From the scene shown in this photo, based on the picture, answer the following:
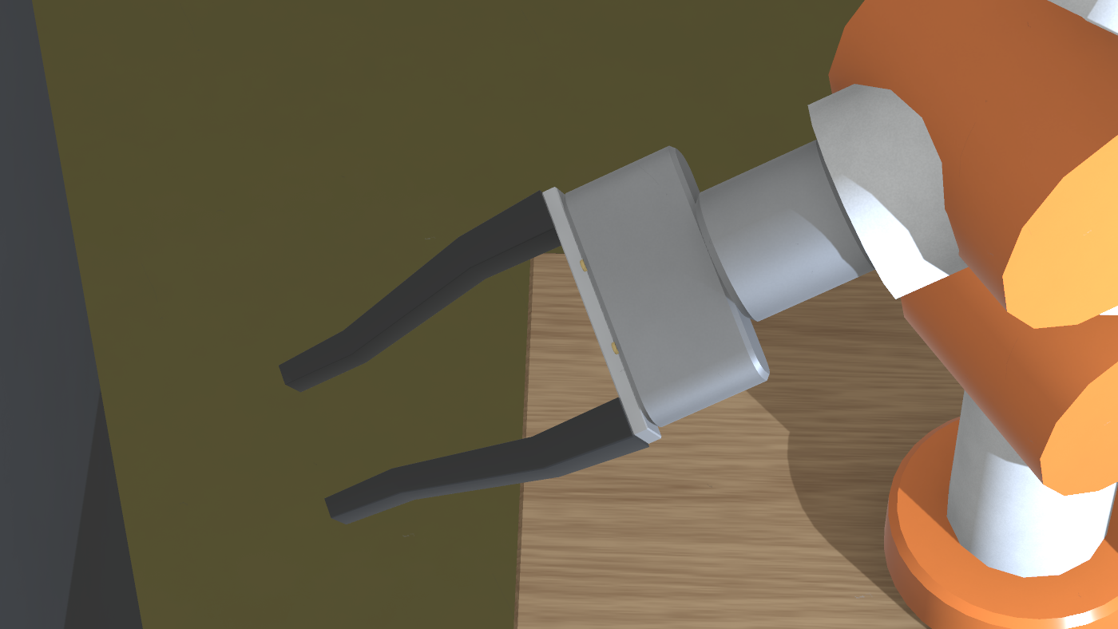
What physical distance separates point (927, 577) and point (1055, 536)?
66 mm

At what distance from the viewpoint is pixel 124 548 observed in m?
1.932

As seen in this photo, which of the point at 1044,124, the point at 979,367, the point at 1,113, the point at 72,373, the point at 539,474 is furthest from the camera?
the point at 72,373

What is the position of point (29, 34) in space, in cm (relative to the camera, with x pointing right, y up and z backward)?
(-26.0, 13.8, -158.7)

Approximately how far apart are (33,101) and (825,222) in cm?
57.9

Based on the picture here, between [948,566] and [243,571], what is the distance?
3.183 ft

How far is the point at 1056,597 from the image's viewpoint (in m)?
1.526

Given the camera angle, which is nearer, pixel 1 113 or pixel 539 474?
pixel 539 474

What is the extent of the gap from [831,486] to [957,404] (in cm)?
8.5

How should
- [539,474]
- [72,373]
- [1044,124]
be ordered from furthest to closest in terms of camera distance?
[72,373]
[539,474]
[1044,124]

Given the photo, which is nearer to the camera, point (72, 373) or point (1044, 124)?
point (1044, 124)

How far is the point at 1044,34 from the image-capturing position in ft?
3.658

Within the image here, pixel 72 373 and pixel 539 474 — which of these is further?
pixel 72 373

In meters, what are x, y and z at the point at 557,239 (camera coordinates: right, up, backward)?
(-0.001, 0.028, -1.204)

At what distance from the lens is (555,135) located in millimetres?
2690

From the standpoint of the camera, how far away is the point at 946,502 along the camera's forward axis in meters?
1.562

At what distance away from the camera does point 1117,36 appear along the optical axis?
1120 millimetres

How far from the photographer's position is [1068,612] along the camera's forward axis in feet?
4.990

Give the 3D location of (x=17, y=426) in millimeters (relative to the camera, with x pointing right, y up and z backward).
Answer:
(-265, -55, -1579)

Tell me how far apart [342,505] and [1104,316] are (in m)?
0.377

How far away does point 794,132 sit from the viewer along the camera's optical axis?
2.692m

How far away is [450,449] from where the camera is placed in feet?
8.142

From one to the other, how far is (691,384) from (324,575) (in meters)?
1.275
